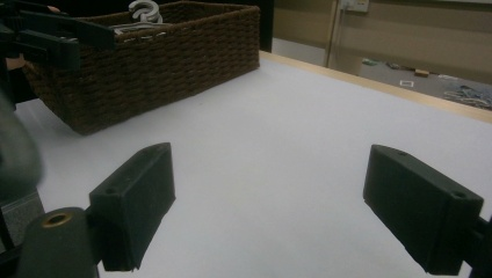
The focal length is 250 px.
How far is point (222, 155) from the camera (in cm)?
31.3
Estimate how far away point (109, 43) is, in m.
0.285
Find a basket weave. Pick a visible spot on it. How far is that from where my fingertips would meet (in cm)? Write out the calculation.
Where the fingertips would meet: pixel (265, 158), depth ≈ 11.2 cm
Basket weave: pixel (169, 60), depth ≈ 39.9 cm
Forward = object depth − fingertip depth = 39.9 − 11.2 = 28.7 cm
Right of the fingertips ≈ -12.8 cm
Down from the fingertips ≈ -13.5 cm
Total distance = √(forward² + right² + down²) = √(28.7² + (-12.8)² + (-13.5)²) = 34.2 cm
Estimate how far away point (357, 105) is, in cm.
40.4
